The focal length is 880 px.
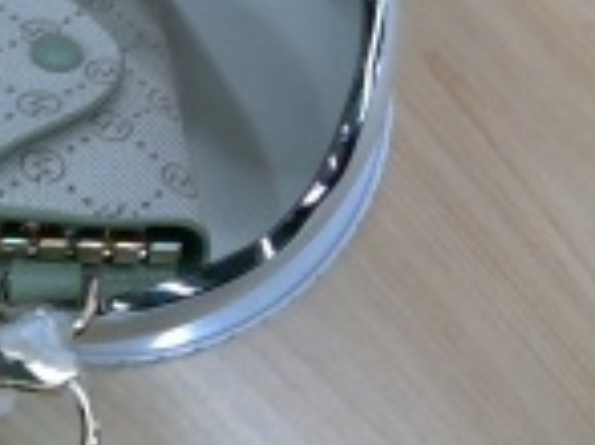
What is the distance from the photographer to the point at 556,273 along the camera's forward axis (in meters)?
0.285

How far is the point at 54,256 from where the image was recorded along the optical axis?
0.505 ft

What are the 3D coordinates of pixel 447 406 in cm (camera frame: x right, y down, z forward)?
(4.3, 5.3, 26.5)

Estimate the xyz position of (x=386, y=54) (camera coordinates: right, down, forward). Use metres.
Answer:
(0.016, -0.031, 0.162)

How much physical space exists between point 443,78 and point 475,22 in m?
0.025

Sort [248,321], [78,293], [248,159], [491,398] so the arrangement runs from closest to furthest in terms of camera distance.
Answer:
[78,293] → [248,159] → [248,321] → [491,398]

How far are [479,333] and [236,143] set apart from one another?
0.363ft

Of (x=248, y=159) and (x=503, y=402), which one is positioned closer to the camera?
(x=248, y=159)

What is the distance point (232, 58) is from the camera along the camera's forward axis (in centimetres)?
20.8

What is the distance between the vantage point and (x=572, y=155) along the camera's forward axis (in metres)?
0.296

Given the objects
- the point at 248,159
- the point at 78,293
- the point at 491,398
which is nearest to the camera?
the point at 78,293

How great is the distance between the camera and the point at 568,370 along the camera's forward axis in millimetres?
279

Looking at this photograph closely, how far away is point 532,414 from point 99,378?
0.129 meters

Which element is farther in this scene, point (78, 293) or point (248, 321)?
point (248, 321)

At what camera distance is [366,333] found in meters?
0.262

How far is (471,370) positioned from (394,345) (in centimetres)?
2.5

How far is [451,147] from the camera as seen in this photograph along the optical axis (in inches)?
11.16

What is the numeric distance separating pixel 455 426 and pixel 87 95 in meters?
0.154

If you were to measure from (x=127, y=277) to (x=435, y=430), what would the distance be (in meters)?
0.136

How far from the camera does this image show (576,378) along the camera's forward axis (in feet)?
0.918

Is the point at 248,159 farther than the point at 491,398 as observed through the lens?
No

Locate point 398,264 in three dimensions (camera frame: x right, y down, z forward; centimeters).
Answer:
(3.0, 1.2, 27.0)

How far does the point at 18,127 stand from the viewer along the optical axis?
15.6 cm
